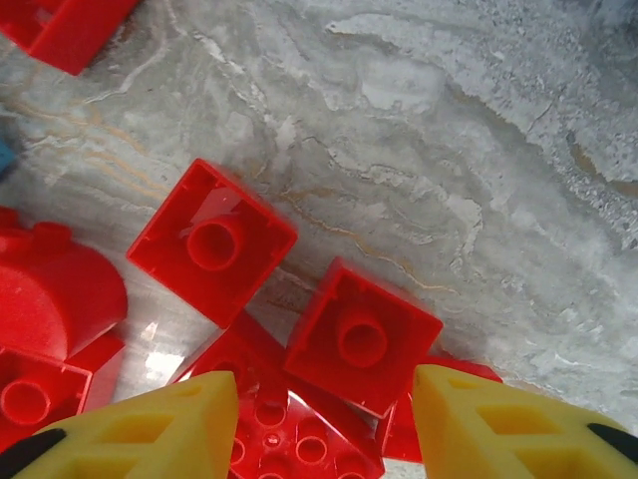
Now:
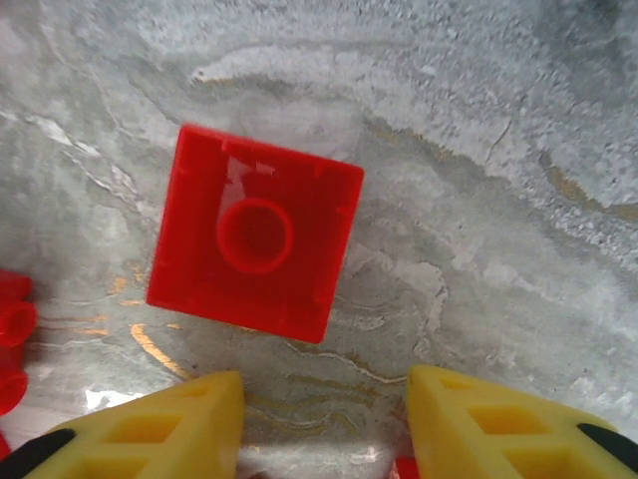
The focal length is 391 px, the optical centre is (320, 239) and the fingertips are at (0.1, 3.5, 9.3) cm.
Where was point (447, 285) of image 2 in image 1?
[483, 220]
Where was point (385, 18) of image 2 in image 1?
[475, 10]
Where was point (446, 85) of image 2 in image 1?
[509, 68]
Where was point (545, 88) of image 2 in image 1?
[581, 84]
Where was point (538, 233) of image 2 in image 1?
[556, 192]
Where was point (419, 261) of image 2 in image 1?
[466, 198]
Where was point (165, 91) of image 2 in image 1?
[304, 34]
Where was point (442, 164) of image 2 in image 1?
[496, 127]
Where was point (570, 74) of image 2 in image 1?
[600, 77]
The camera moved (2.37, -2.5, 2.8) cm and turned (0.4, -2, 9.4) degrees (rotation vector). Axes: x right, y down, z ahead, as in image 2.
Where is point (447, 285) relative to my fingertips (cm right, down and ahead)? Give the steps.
In image 1: (483, 220)
Lens distortion: small
Without the rotation = (483, 220) rotated by (-0.4, 2, -9.4) degrees = (494, 195)
Parallax in y = 195 - 285 = -90 px
Pixels from centre = 195 - 239 = -44 px
Depth = (focal length * move down - pixels from centre * move ahead) / parallax = (391 * (-2.5) - (-44) * 2.8) / (-90) = (-977.5 - (-123.2)) / (-90) = -854.3 / (-90) = 9.5 cm
Right of the camera = (x - centre x) * depth / focal length = (447 - 320) * 9.5 / 391 = 3.1 cm
Down from the camera = (y - centre y) * depth / focal length = (285 - 239) * 9.5 / 391 = 1.1 cm
Offset = (right, down, depth) - fingertips = (3.1, 1.1, 9.5) - (0.1, 3.5, 9.3) = (3.0, -2.4, 0.2) cm
Would the fingertips close on that exact spot? no
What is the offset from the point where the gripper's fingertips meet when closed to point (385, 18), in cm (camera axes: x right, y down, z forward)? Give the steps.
In image 1: (475, 10)
Lens distortion: small
Without the rotation = (475, 10) rotated by (-0.4, 2, -9.4) degrees = (450, -13)
Parallax in x = 450 - 385 = 65 px
Pixels from centre = 450 - 320 = 130 px
Depth = (focal length * move right - pixels from centre * move ahead) / parallax = (391 * 2.37 - 130 * 2.8) / 65 = (926.67 - 364) / 65 = 562.67 / 65 = 8.7 cm
Right of the camera = (x - centre x) * depth / focal length = (385 - 320) * 8.7 / 391 = 1.4 cm
Down from the camera = (y - centre y) * depth / focal length = (18 - 239) * 8.7 / 391 = -4.9 cm
Offset = (right, down, depth) - fingertips = (1.4, -4.9, 8.7) - (0.1, 3.5, 9.3) = (1.3, -8.4, -0.6) cm
Would the fingertips close on that exact spot? no
